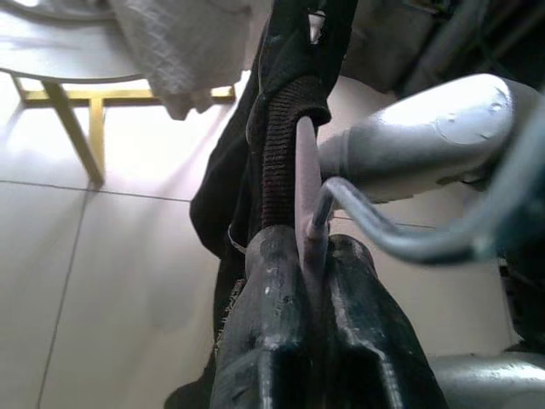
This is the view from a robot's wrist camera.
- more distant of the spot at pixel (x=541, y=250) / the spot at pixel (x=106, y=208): the spot at pixel (x=106, y=208)
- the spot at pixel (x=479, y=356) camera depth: 10.2 in
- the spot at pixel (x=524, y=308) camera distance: 10.2 in
